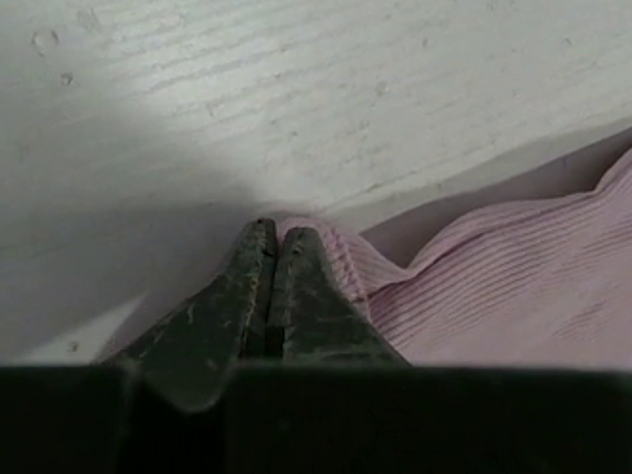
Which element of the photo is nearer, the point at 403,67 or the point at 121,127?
the point at 121,127

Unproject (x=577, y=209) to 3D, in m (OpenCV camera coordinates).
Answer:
(0.073, -0.008, 0.208)

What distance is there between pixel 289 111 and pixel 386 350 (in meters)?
0.073

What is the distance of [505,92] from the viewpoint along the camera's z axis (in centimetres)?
17.9

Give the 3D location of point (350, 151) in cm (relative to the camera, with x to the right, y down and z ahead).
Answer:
(0.7, -1.8, 16.1)

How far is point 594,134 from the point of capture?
8.05 inches

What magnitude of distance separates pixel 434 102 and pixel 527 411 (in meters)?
0.140

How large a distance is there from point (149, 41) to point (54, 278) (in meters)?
0.047

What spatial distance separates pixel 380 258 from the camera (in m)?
0.176

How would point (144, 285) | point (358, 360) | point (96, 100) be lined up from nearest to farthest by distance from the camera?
point (358, 360) → point (96, 100) → point (144, 285)

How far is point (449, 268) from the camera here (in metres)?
0.189

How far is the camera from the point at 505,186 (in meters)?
0.194

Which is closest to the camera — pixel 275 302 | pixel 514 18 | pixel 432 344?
pixel 275 302

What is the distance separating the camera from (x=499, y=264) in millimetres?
197

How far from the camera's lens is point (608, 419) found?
0.034 m

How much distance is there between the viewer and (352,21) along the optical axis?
0.147 m

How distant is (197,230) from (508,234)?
8.7 cm

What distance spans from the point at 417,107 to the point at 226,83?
4.8 centimetres

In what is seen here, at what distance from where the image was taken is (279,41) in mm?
140

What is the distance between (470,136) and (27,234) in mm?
103

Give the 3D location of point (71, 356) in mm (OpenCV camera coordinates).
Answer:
(-47, 23, 147)

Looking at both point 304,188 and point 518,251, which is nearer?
point 304,188

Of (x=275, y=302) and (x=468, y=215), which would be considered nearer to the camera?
(x=275, y=302)
